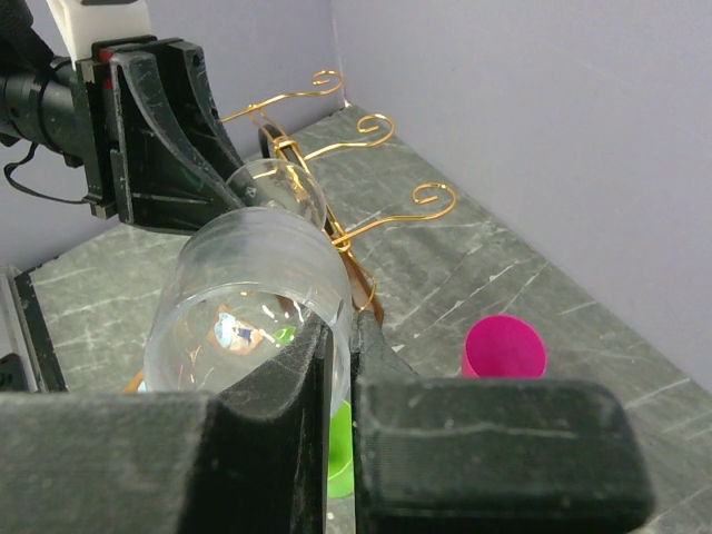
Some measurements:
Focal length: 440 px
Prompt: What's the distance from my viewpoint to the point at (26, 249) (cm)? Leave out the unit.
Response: 76.5

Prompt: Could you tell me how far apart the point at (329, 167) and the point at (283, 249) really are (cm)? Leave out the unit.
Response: 72.8

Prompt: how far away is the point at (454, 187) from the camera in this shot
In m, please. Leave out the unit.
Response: 0.798

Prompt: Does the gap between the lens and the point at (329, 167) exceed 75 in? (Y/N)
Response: N

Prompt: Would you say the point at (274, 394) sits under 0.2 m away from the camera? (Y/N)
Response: Y

